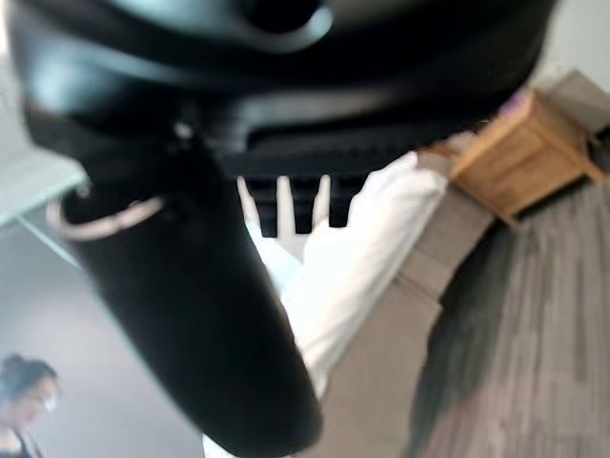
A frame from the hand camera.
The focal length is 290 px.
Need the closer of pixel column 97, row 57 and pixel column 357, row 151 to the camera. pixel column 97, row 57
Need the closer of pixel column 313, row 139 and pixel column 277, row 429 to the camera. pixel column 313, row 139
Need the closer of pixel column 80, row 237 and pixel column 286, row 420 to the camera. pixel column 80, row 237
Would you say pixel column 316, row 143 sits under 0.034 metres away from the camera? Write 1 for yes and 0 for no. 0
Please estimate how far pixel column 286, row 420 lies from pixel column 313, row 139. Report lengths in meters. 0.082 metres
